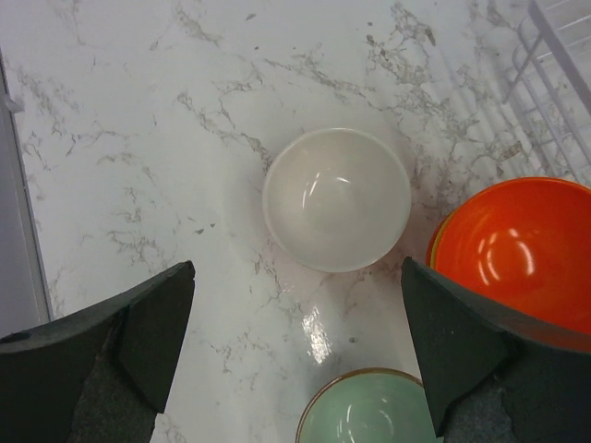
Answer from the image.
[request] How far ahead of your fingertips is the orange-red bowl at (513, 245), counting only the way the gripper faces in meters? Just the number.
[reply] 0.063
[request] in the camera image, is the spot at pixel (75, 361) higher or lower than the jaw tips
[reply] lower
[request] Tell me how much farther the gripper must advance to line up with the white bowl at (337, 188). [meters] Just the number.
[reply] 0.149
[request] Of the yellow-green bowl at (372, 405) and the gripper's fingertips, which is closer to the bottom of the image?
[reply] the yellow-green bowl at (372, 405)
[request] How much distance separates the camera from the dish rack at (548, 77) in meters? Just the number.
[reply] 0.331
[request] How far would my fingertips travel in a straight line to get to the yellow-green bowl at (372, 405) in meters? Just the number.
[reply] 0.204
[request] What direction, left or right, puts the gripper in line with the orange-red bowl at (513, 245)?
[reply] right
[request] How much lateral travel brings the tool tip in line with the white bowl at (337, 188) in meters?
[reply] right: 0.035
